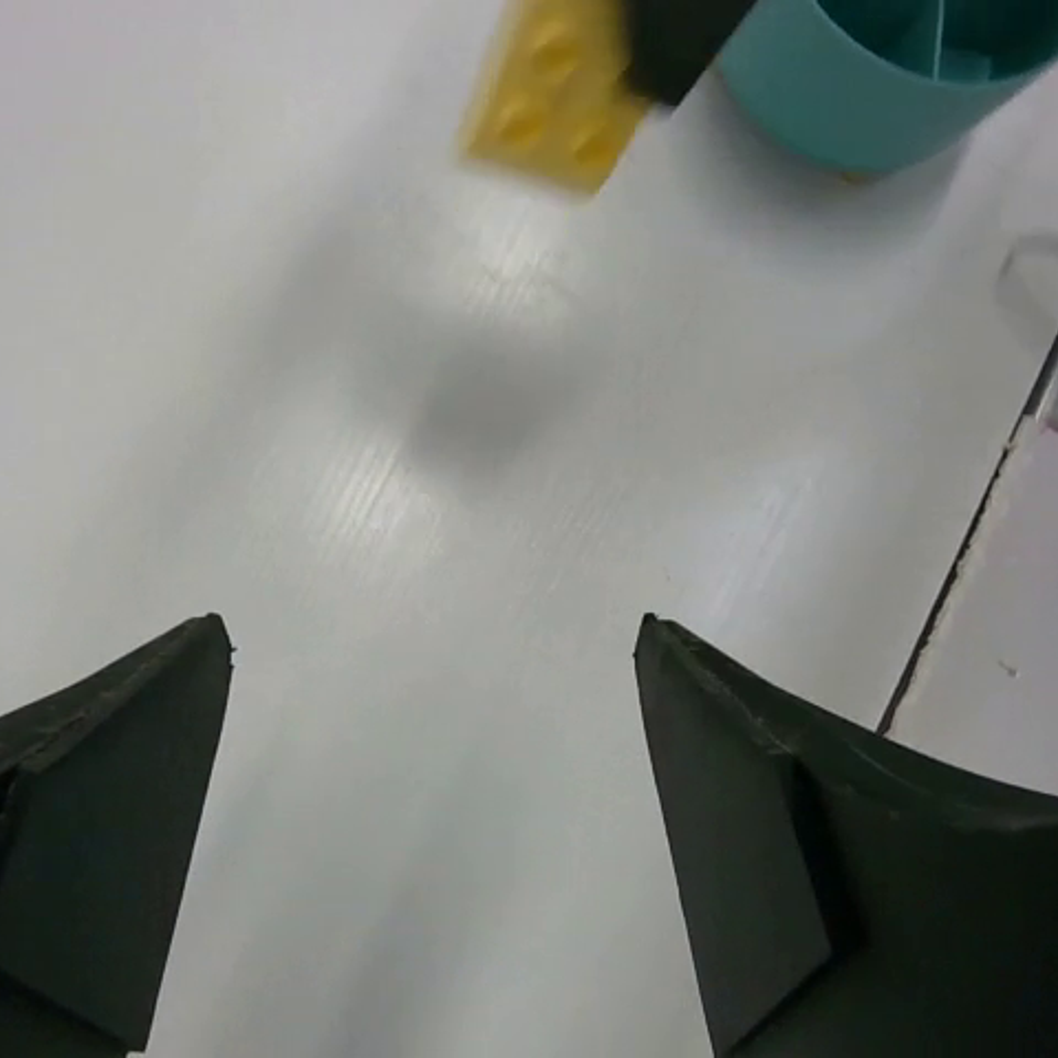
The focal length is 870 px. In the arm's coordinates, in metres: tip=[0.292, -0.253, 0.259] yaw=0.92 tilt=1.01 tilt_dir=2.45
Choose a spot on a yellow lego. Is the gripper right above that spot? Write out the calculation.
Yellow lego: pixel (554, 115)
Going straight down, the gripper lands at: (415, 647)
Offset right in the picture ≈ 0.025 m
Offset up in the picture ≈ 0.104 m
Picture right, in the arm's axes = (cos(yaw), sin(yaw)) = (cos(0.92), sin(0.92)) = (0.606, 0.796)
Picture up, in the arm's axes = (-sin(yaw), cos(yaw)) = (-0.796, 0.606)
Move = offset right × picture right + offset up × picture up = 0.025 × (0.606, 0.796) + 0.104 × (-0.796, 0.606) = (-0.068, 0.083) m
Target = tip + move = (0.292, -0.253) + (-0.068, 0.083) = (0.224, -0.170) m
Distance to move = √((-0.068)² + 0.083²) = 0.107 m
Lined up (within 0.02 m)? 0.107 ≥ 0.02, so no
